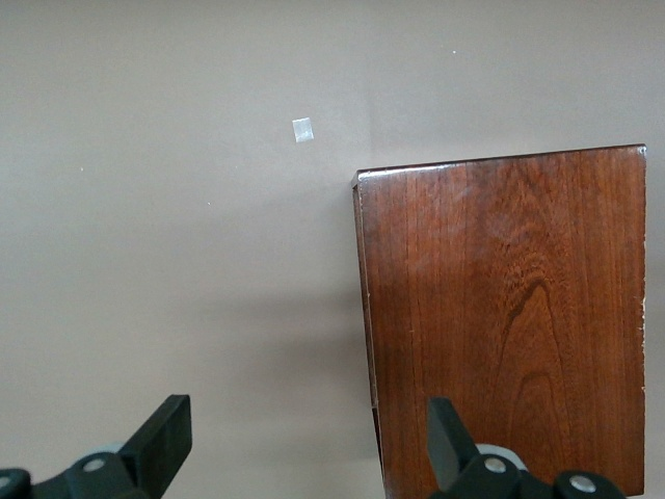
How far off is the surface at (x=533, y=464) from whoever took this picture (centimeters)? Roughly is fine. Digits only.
39
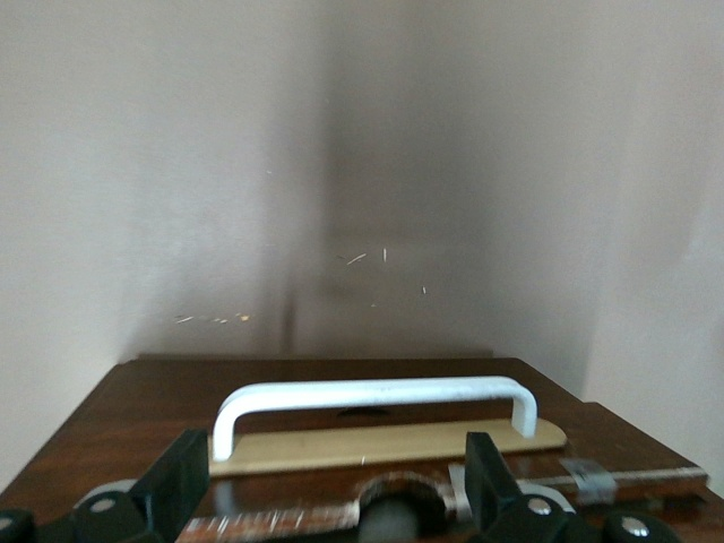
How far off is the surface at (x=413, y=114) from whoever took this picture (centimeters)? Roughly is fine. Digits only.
34
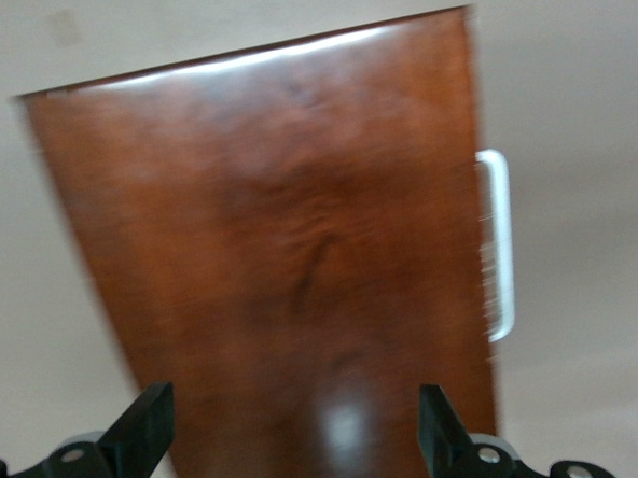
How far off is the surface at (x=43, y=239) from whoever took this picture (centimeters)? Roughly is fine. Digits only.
47
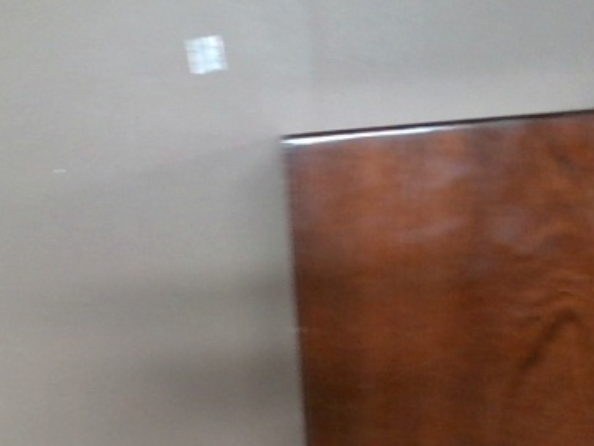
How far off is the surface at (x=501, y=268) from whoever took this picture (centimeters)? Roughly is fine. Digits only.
38
